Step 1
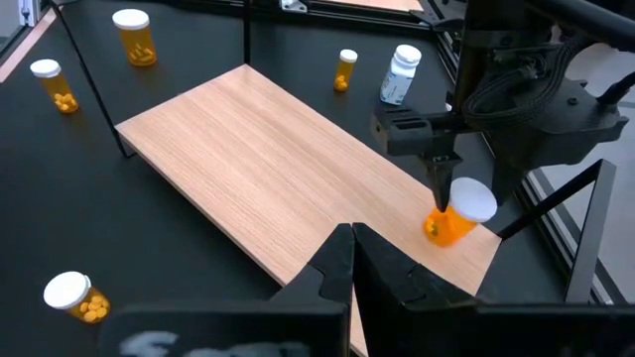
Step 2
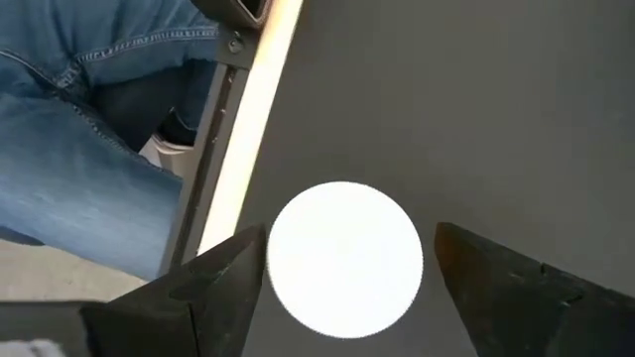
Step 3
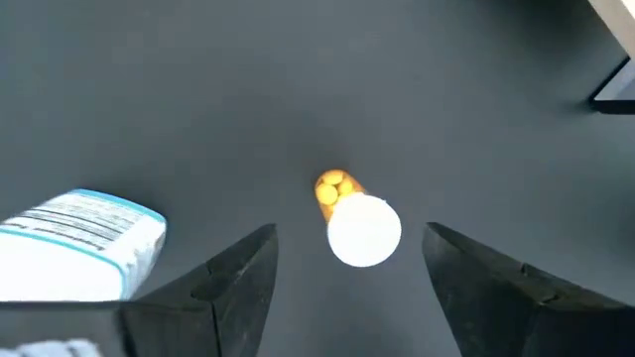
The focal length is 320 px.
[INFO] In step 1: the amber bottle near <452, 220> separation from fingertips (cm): 22
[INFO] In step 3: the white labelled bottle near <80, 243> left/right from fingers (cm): left by 10
